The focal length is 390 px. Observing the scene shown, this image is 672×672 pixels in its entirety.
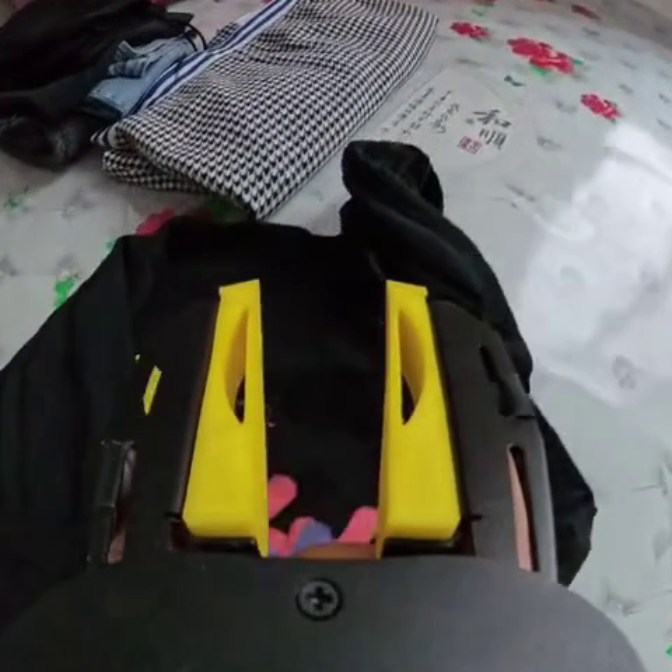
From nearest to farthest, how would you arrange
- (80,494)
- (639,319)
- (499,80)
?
1. (80,494)
2. (639,319)
3. (499,80)

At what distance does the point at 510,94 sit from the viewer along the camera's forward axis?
55.3 centimetres

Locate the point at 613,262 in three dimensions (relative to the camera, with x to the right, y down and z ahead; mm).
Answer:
(343, -81, 411)

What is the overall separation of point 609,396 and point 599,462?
0.068 meters

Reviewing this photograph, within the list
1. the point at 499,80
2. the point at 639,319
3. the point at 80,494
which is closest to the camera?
the point at 80,494

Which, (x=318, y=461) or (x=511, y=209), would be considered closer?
(x=318, y=461)

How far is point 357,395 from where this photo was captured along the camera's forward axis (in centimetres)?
34.5

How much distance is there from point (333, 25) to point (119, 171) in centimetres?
43.0

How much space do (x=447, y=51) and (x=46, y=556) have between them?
946mm

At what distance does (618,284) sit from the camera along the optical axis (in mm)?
399

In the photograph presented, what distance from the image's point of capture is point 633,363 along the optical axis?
360mm

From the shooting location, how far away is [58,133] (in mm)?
424

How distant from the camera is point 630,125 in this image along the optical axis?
529 mm

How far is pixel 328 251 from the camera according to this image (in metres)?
0.391

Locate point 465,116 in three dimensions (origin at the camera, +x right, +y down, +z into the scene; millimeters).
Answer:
(204, -327, 524)

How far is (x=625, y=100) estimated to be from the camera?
56.5cm

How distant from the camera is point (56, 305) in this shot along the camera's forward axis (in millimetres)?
396

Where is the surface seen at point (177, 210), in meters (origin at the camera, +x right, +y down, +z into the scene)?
(-0.199, -0.156, 0.450)

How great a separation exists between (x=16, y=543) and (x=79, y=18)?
689 mm

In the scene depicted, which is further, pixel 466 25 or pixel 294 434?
pixel 466 25

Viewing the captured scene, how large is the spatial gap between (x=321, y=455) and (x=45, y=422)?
262 mm

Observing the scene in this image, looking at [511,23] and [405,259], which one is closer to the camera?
[405,259]

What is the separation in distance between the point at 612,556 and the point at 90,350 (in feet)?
1.737
